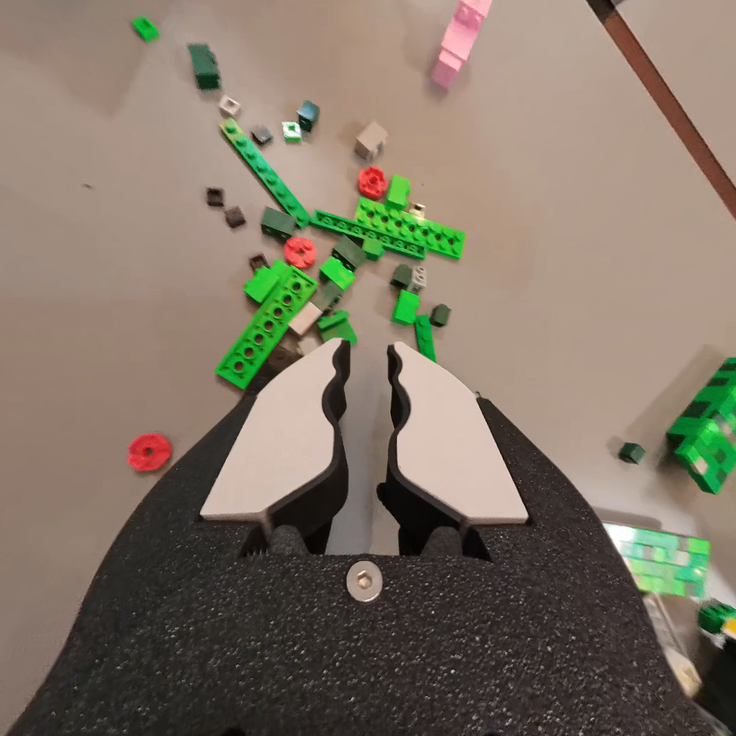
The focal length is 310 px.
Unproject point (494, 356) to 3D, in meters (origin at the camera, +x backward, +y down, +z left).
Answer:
(-0.182, -0.007, -0.074)

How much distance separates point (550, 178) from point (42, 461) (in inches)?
12.25

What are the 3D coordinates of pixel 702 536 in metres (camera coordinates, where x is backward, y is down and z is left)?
(-0.203, 0.110, -0.219)

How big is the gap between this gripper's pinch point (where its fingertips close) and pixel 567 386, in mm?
133

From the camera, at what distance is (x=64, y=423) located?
0.134 meters

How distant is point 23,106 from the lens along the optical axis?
0.461ft

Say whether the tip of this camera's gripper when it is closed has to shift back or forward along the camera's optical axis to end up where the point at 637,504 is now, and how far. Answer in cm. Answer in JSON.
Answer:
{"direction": "forward", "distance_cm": 5.1}

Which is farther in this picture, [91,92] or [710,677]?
[710,677]

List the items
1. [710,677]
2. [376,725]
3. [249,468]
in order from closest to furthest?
[376,725]
[249,468]
[710,677]

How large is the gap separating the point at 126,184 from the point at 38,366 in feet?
0.302

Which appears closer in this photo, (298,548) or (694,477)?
(298,548)

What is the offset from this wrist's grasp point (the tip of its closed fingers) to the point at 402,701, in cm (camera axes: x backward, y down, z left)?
(10.5, 5.1, -0.4)

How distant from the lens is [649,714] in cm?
3.8

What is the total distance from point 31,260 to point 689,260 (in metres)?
0.387

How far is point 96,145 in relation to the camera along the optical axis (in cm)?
14.6

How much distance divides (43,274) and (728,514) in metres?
0.418

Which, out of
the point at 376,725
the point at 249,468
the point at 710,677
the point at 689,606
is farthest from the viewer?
the point at 689,606

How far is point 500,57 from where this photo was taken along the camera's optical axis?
19.9 centimetres

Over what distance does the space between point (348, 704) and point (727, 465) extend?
0.268 meters

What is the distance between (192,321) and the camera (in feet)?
0.488

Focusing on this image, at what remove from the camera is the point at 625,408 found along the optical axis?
0.198 m

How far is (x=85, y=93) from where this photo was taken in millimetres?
146

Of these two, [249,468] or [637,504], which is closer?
[249,468]

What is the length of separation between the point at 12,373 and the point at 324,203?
16.2cm

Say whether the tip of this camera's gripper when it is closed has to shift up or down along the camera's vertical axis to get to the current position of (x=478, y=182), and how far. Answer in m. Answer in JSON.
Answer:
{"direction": "up", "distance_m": 0.103}

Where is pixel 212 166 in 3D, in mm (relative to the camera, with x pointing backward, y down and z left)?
(-156, -102, 79)

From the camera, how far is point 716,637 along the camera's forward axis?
198mm
